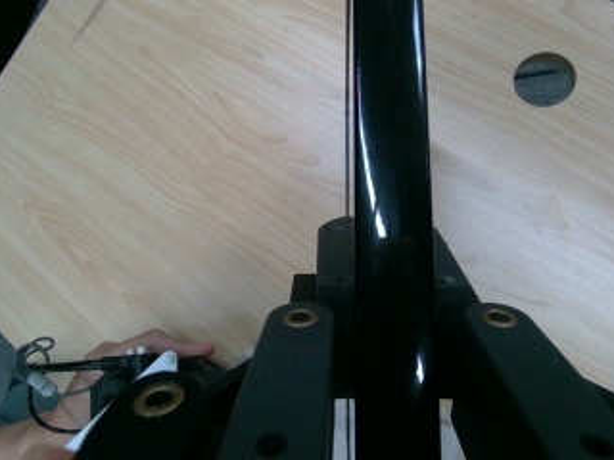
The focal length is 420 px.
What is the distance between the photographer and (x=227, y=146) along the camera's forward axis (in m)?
0.431

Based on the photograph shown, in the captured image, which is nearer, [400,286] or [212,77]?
[400,286]

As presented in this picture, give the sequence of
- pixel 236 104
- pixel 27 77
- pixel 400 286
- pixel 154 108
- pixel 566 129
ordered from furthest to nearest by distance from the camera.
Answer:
1. pixel 27 77
2. pixel 154 108
3. pixel 236 104
4. pixel 566 129
5. pixel 400 286

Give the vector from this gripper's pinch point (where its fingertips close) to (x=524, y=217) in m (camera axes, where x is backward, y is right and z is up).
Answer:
(-0.222, 0.164, 0.019)

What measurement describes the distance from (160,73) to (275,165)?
180mm

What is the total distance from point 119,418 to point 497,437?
53mm

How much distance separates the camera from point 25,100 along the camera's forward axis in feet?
1.729

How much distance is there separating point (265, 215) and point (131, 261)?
0.156m

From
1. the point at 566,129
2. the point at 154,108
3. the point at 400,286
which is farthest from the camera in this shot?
the point at 154,108

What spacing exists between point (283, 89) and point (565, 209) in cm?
28.3

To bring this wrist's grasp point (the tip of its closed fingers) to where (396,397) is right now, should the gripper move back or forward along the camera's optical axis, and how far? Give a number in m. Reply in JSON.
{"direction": "back", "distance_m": 0.038}

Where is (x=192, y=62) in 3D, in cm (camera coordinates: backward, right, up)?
(-45.9, -12.2, 18.1)

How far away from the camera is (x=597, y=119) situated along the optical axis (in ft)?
1.069

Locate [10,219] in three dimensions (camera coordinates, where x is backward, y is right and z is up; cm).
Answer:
(-50.8, -34.3, 1.2)

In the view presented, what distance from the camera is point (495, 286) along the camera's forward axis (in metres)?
0.333

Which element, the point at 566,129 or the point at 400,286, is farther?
the point at 566,129

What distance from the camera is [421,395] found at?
0.239 feet

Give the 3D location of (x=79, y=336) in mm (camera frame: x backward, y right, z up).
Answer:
(-455, -238, -112)

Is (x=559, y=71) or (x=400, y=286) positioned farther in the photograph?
(x=559, y=71)

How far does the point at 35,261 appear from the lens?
0.487 metres

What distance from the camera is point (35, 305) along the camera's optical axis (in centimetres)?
47.9

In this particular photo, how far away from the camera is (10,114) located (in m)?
0.531

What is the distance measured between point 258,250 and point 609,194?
0.307 metres

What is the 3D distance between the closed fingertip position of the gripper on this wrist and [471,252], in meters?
0.262

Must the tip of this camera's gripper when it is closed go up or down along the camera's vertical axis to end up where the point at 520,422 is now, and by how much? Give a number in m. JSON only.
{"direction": "down", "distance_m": 0.016}

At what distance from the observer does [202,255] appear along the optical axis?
0.423 metres

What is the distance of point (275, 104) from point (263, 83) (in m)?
0.028
